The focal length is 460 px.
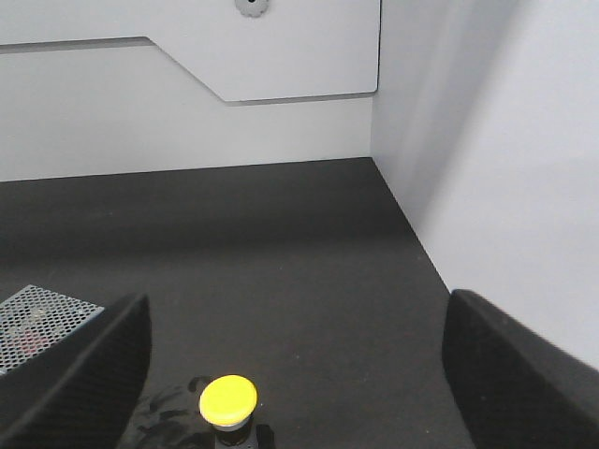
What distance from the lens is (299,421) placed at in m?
0.381

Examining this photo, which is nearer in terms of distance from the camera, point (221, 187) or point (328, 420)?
point (328, 420)

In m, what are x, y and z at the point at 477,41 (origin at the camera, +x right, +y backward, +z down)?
(0.157, -0.408, -0.147)

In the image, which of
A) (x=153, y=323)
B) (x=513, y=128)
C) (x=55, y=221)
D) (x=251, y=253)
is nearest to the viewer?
(x=513, y=128)

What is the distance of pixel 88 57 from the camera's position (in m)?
0.753

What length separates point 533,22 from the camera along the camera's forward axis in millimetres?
323

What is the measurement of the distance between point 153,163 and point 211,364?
1.679ft

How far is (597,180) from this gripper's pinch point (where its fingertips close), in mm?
236

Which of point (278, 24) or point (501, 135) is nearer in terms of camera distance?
point (501, 135)

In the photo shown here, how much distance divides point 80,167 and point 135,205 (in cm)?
18.9

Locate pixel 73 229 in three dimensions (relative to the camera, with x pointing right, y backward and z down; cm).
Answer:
(-33.1, -68.5, 3.0)

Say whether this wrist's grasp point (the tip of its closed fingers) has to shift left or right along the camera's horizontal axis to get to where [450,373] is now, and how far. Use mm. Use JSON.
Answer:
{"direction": "right", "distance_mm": 38}

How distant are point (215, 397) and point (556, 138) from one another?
285mm

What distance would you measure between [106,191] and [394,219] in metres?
0.488

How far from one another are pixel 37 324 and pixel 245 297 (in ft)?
0.674

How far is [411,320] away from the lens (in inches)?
18.81

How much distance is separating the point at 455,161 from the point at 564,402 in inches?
16.76

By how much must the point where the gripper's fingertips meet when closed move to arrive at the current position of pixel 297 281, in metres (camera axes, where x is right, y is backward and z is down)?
(-0.002, -0.428, 0.055)

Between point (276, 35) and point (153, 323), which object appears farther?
point (276, 35)

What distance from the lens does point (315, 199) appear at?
0.733 m

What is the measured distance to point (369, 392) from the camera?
40.2 centimetres

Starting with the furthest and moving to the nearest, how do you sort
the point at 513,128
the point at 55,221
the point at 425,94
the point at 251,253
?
the point at 55,221
the point at 251,253
the point at 425,94
the point at 513,128

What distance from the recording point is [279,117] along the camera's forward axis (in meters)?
0.828

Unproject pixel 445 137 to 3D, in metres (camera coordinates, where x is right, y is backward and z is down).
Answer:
(0.157, -0.494, -0.077)

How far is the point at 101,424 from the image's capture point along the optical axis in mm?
92

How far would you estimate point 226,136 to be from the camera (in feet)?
2.753

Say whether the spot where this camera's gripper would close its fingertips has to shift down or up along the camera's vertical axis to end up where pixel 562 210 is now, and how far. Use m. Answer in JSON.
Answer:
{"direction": "up", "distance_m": 0.030}
